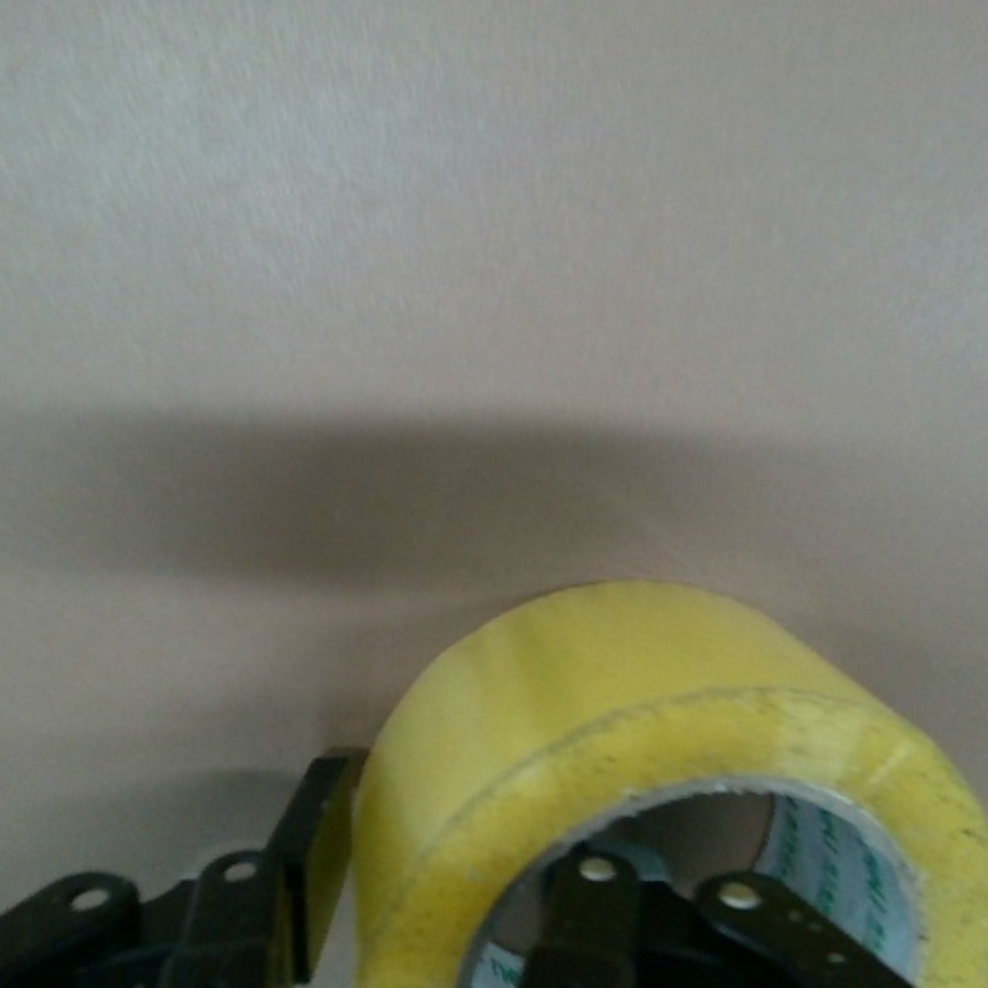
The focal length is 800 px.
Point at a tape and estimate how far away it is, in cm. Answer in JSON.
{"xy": [608, 700], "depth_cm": 10.8}
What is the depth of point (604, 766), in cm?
10.4
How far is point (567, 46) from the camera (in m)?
0.13
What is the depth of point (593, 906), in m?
0.10
